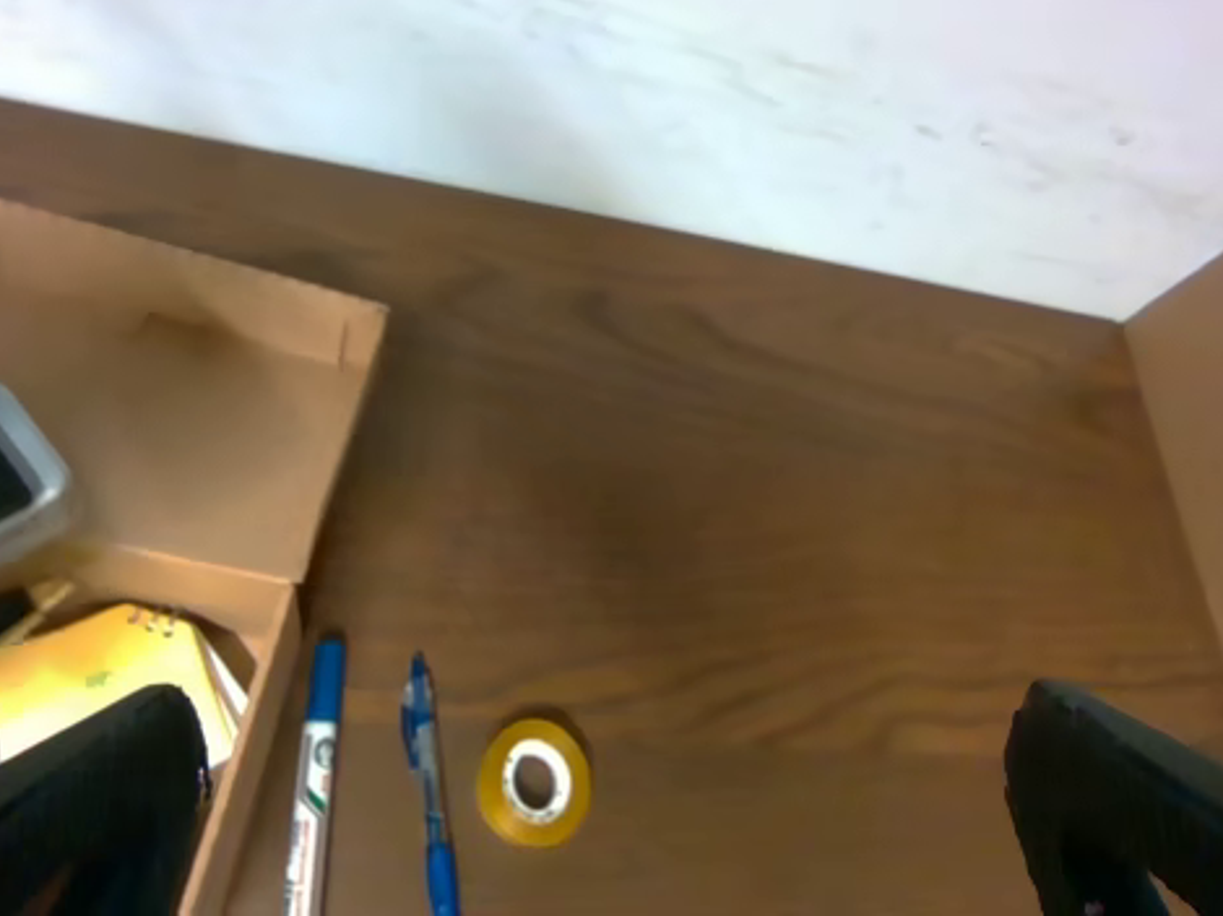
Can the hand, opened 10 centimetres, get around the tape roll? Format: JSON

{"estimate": true}

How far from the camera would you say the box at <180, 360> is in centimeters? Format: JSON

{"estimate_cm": 39.6}

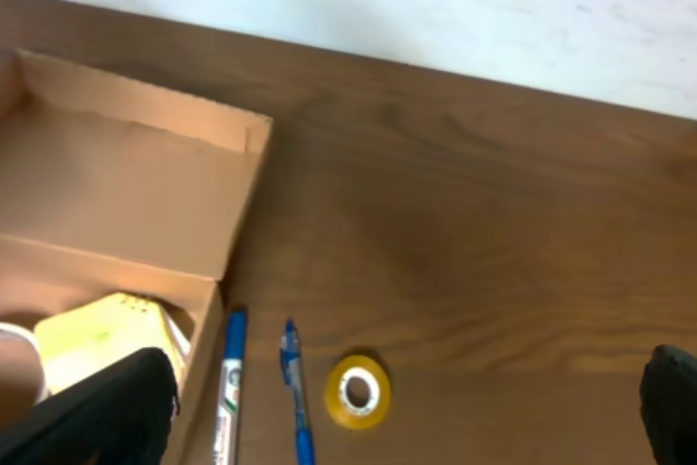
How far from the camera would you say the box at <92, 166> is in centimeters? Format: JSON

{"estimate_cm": 36.2}

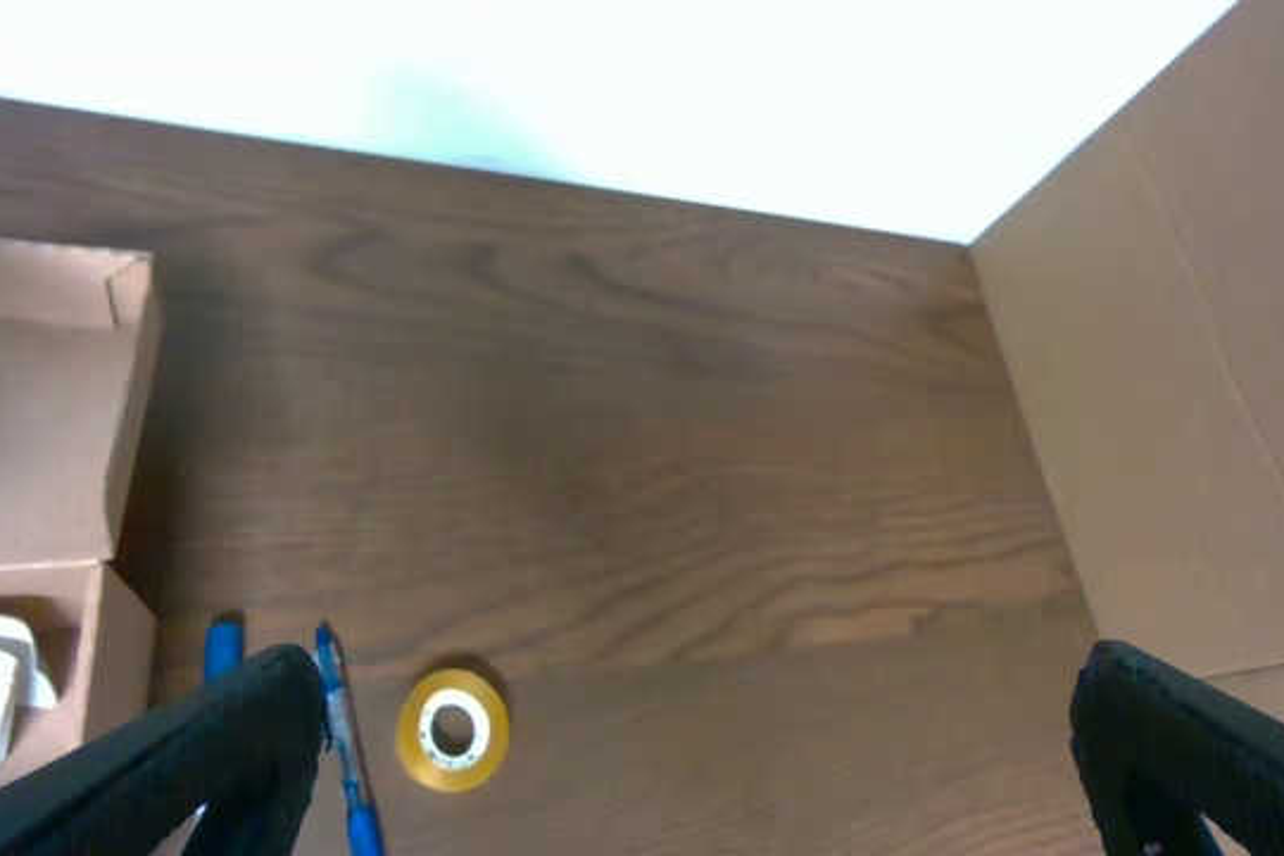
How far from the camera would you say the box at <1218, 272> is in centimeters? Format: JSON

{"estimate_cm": 52.2}

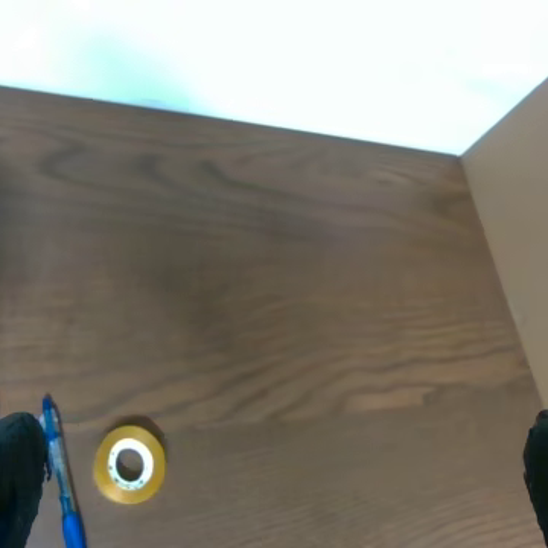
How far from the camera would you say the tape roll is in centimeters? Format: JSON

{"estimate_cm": 37.6}

